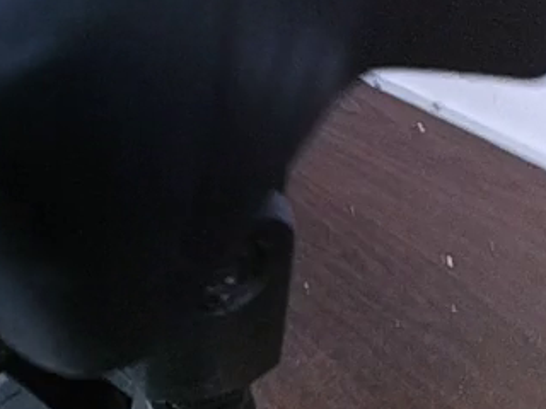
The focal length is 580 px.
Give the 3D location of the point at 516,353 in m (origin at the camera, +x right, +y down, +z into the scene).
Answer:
(0.213, 0.130, 0.465)

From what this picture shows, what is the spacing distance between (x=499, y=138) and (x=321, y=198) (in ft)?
0.76

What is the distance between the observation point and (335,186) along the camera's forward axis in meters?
0.66

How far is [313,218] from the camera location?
63.1cm

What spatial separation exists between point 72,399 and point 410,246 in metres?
0.47

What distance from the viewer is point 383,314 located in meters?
0.52

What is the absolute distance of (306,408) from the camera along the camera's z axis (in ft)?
1.54

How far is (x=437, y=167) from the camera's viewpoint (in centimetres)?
64.8

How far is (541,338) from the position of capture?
469 millimetres

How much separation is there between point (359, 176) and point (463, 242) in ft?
0.50

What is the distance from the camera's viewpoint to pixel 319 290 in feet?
1.83

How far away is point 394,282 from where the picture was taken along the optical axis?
0.55m

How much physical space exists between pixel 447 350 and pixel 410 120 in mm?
332

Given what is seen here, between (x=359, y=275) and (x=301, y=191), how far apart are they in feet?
0.46

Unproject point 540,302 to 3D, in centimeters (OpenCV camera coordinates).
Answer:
(24.7, 9.3, 49.5)

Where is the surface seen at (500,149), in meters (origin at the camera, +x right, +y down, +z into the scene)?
(0.271, -0.060, 0.651)

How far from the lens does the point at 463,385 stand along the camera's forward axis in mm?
456
